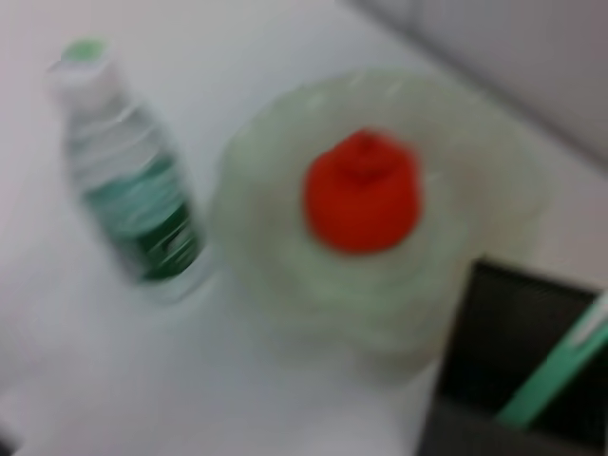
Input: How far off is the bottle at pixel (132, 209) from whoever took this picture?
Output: 32.7 cm
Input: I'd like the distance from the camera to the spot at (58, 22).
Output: 60.7 cm
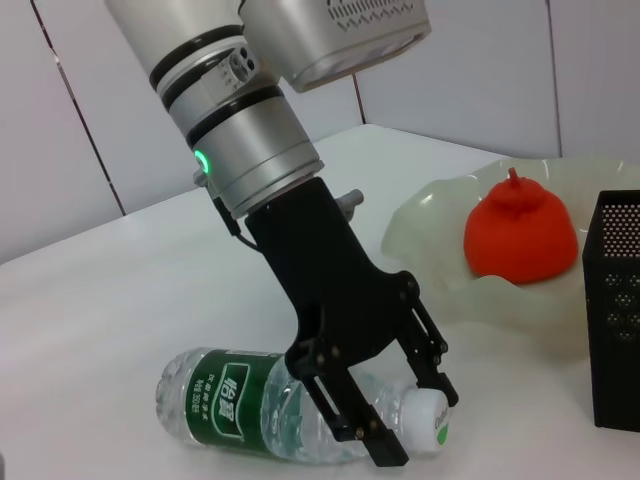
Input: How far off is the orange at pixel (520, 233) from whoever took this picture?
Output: 45.7 cm
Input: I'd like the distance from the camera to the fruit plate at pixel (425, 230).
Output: 52.3 cm
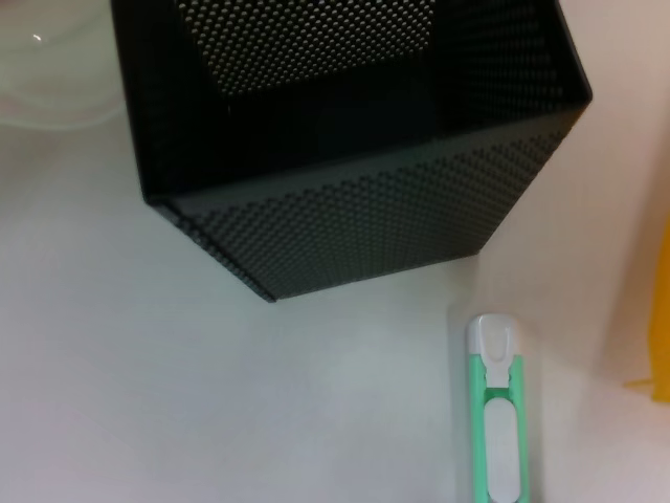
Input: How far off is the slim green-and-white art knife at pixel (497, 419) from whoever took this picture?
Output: 19.0 cm
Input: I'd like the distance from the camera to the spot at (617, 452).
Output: 19.1 cm
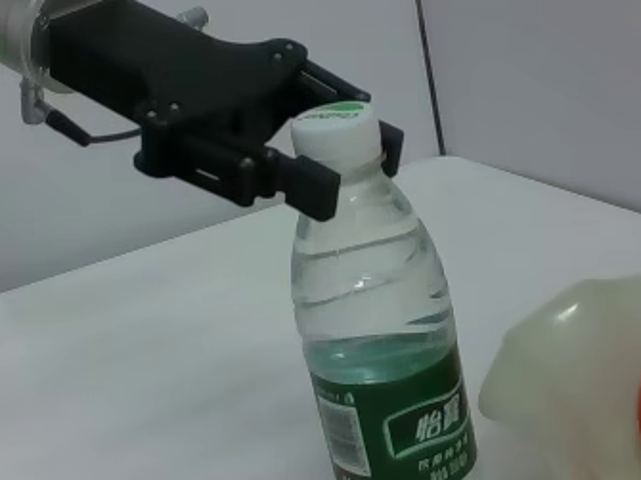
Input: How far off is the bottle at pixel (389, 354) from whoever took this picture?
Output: 45.8 cm
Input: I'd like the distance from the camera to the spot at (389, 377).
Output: 45.9 cm
